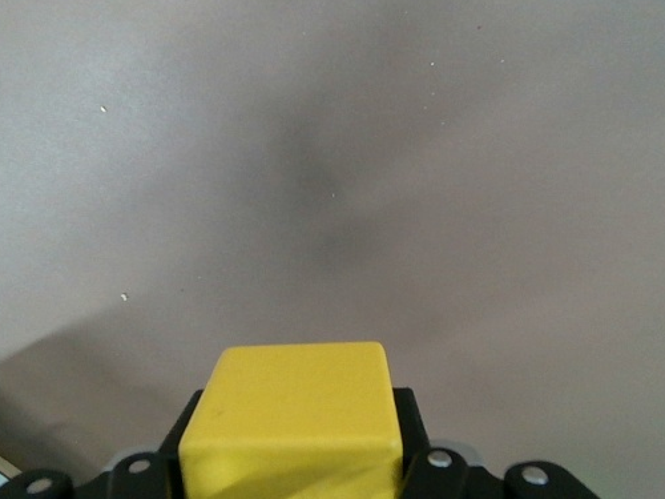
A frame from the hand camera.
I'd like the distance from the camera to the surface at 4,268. Around 411 mm.
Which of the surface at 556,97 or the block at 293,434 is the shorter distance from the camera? The block at 293,434.
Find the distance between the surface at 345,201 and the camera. Around 330 mm.
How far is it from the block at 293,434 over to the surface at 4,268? Around 383 mm.
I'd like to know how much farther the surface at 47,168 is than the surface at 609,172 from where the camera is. Around 57 mm.
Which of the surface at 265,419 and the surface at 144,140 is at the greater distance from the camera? The surface at 144,140.
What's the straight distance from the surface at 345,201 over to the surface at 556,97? Around 137 mm.
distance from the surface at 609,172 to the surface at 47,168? Around 361 mm.
